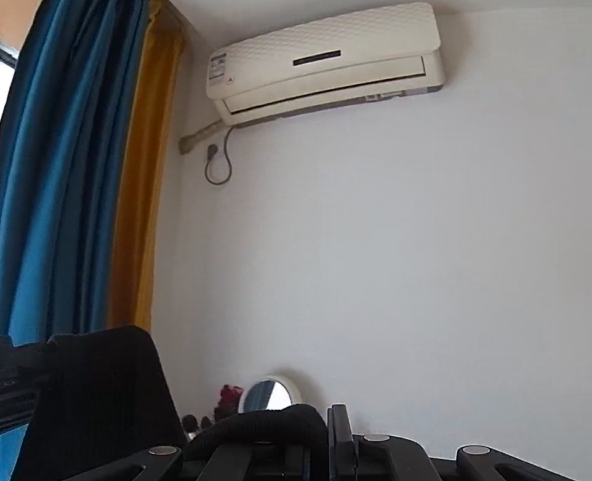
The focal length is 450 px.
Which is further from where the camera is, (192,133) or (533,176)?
(192,133)

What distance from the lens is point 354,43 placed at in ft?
4.416

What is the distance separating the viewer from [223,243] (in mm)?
1521

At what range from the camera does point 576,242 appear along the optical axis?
1.142 m

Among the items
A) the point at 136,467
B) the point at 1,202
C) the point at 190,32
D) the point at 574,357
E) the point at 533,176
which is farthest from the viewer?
the point at 190,32

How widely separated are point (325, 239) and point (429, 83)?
0.603m

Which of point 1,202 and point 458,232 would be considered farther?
point 458,232

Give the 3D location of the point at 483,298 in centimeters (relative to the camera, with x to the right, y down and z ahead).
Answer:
(52.1, 15.2, 120.0)

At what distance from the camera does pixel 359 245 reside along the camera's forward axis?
136.4 centimetres

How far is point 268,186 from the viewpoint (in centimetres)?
151.8

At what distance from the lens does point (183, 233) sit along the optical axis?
158.5 cm

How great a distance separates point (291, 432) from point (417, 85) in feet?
4.727

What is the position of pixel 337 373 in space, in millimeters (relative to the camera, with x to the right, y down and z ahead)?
(119, 383, 1286)

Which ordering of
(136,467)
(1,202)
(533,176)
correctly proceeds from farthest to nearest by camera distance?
(533,176) > (1,202) > (136,467)

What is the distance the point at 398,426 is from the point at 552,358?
1.568 ft

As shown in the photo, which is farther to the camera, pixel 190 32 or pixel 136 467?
pixel 190 32

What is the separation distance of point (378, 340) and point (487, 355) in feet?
1.031

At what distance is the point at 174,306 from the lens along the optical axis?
1.522 metres

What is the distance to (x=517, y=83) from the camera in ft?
4.330

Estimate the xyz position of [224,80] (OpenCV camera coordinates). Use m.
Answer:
(-0.243, -0.545, 1.485)

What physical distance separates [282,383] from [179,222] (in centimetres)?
68.1

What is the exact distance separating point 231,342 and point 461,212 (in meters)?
0.814

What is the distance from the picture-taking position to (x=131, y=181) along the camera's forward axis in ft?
4.517
